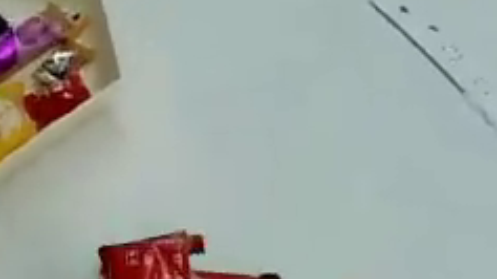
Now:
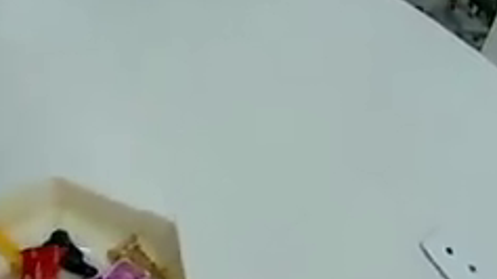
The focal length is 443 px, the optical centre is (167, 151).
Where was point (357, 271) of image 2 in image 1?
[300, 19]
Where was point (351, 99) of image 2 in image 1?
out of view
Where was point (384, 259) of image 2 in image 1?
[330, 10]
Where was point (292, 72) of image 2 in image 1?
out of view
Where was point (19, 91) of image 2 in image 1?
out of view
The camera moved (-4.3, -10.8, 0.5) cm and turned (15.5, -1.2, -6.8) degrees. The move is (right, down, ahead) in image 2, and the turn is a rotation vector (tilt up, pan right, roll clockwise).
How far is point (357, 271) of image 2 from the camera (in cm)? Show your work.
In image 1: (300, 19)
Lens distortion: too large to triangulate
Estimated depth ≈ 35.8 cm
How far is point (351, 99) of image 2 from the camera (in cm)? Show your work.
In image 1: out of view, so can't triangulate
Estimated depth ≈ 56.7 cm
